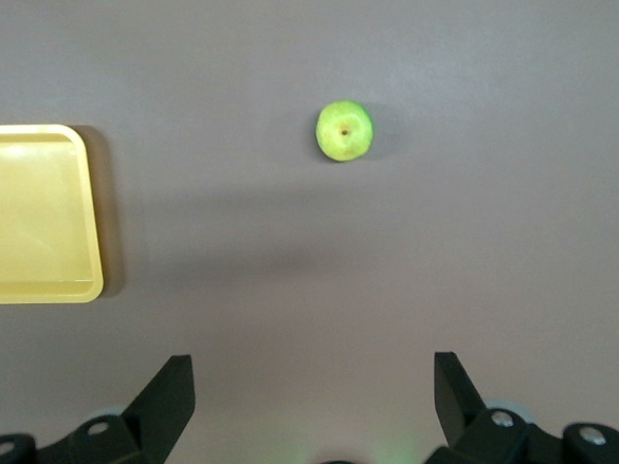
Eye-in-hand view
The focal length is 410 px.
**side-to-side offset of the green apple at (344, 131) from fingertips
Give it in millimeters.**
18 right

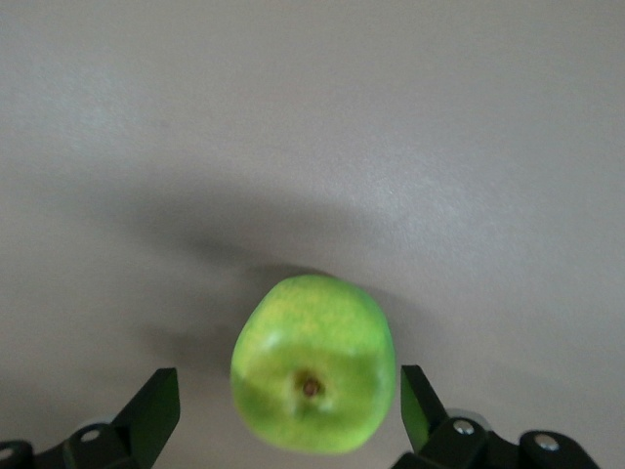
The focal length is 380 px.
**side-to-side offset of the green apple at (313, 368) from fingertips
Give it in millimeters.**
10 right

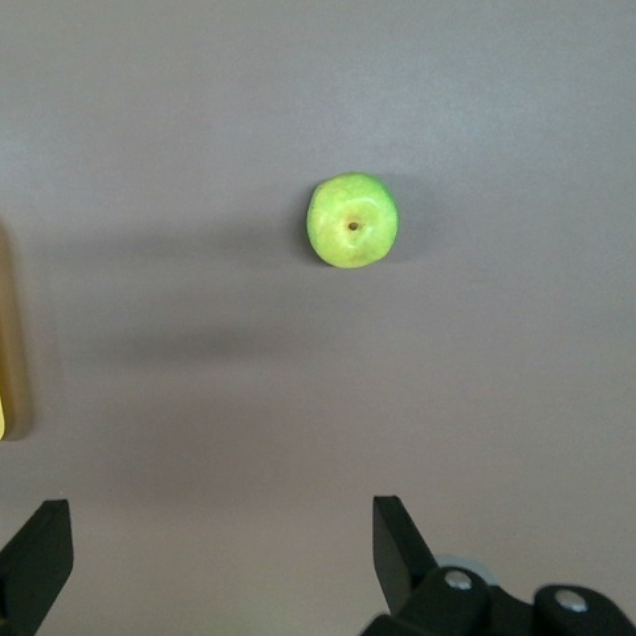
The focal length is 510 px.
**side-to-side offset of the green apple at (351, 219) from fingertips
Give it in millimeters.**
89 right

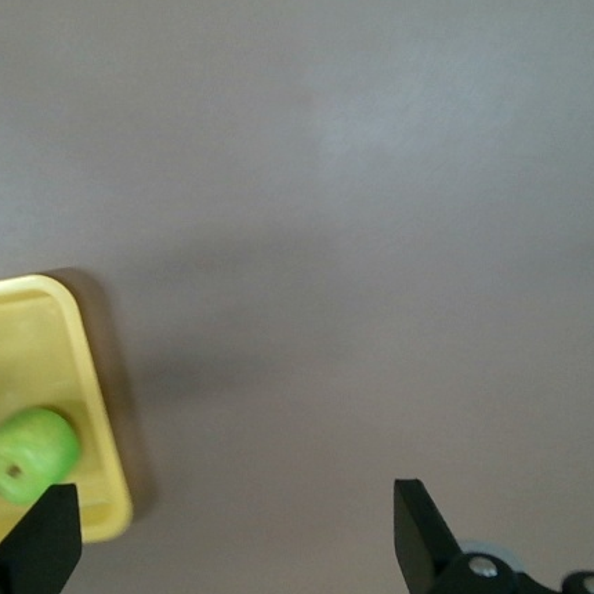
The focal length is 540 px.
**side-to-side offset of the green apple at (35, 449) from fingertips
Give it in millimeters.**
190 left

